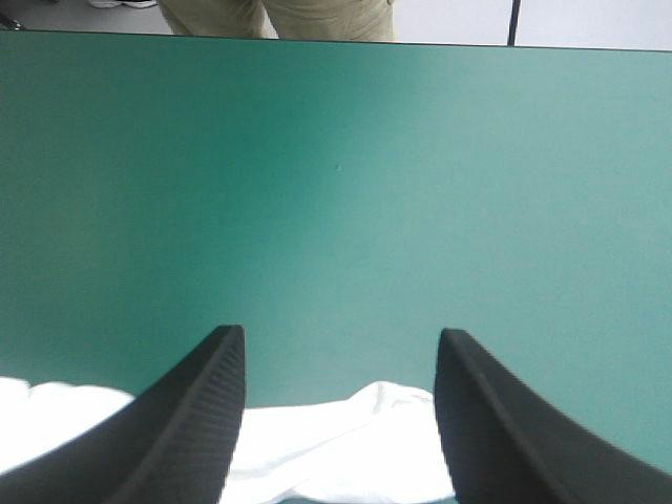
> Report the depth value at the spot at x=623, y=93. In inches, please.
About 17.2in
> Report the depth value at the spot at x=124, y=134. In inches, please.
About 17.9in
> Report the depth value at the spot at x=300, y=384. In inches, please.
About 13.6in
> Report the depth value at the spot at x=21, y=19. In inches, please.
About 68.0in
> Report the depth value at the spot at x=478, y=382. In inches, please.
About 3.7in
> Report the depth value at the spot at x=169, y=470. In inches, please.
About 2.8in
